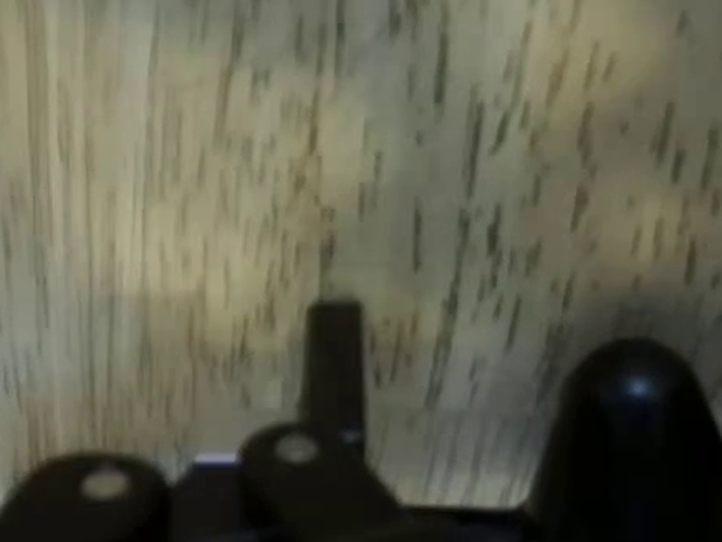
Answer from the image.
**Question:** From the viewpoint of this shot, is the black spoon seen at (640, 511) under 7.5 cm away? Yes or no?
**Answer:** No

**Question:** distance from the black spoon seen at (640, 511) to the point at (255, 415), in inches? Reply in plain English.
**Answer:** A straight line from the black spoon seen at (640, 511) to the point at (255, 415) would be 2.2 in long.

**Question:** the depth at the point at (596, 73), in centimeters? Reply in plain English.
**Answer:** The range from the camera to the point at (596, 73) is 14.4 cm.

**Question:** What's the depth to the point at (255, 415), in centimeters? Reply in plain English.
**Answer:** In camera coordinates, the point at (255, 415) has a depth of 17.9 cm.

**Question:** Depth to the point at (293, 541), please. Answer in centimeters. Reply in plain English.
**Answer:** The range from the camera to the point at (293, 541) is 10.7 cm.

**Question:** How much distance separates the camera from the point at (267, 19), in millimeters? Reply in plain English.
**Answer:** From the lens, the point at (267, 19) is about 139 mm away.

